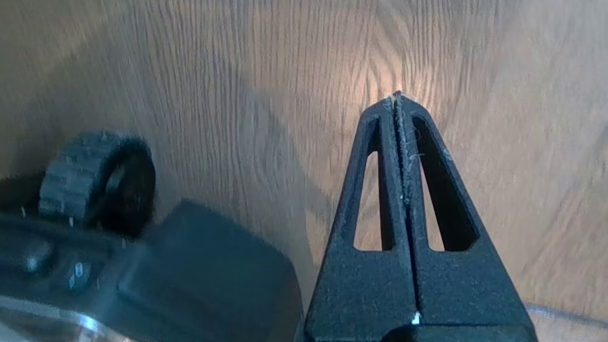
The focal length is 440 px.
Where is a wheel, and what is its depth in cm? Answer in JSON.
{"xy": [97, 188], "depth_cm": 45.6}
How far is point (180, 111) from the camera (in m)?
0.513
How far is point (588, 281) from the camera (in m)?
0.564
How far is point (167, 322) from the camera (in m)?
0.368
